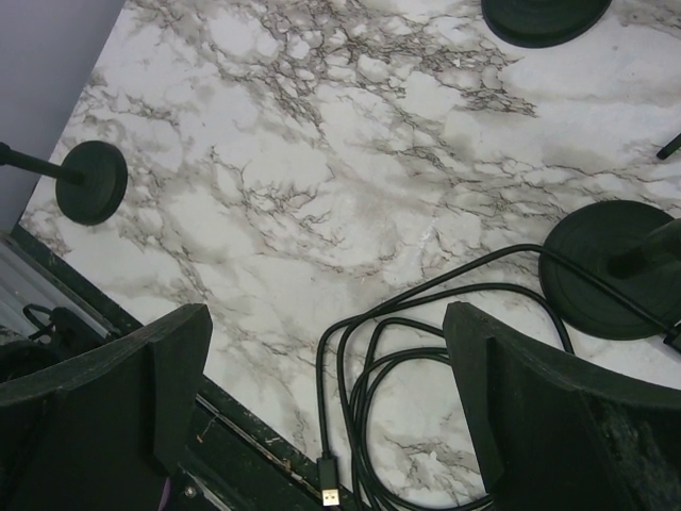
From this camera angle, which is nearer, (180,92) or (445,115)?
(445,115)

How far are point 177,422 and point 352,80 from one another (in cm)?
39.0

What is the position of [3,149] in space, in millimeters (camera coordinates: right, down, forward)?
(-349, -111, 425)

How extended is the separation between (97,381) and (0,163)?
0.48 meters

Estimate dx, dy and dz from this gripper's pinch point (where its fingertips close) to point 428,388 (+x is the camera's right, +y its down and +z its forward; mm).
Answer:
(81, 95, 219)

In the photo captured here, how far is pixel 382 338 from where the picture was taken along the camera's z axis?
0.39 metres

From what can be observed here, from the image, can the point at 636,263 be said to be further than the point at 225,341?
No

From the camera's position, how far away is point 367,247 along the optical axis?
0.40 metres

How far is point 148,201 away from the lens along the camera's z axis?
50.2cm

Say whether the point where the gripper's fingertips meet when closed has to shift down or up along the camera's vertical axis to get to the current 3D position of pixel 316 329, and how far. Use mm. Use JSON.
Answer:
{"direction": "down", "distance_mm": 50}

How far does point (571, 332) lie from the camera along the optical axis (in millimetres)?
335

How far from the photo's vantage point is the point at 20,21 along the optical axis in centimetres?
51.5

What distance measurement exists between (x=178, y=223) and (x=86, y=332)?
178 millimetres

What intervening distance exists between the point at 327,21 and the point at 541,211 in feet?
0.98

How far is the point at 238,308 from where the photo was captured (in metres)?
0.44

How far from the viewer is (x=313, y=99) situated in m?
0.44

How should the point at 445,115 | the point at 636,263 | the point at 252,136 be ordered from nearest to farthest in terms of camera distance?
the point at 636,263 < the point at 445,115 < the point at 252,136

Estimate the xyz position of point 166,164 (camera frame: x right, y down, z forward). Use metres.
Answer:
(-0.212, -0.112, 0.499)

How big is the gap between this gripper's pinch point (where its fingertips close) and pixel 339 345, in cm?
24.2

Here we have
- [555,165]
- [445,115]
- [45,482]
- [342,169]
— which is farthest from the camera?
[342,169]

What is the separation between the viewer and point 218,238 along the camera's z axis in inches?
18.15

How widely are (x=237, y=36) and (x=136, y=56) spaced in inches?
6.09

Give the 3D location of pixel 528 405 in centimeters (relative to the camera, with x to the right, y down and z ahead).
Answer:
(3.7, 2.9, 8.2)

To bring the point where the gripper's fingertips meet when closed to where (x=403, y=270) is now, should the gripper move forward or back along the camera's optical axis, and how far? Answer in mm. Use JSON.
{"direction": "forward", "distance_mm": 239}

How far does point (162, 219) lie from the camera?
0.49 metres

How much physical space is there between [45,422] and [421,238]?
34.3 cm

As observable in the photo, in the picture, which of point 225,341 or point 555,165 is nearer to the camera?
point 555,165
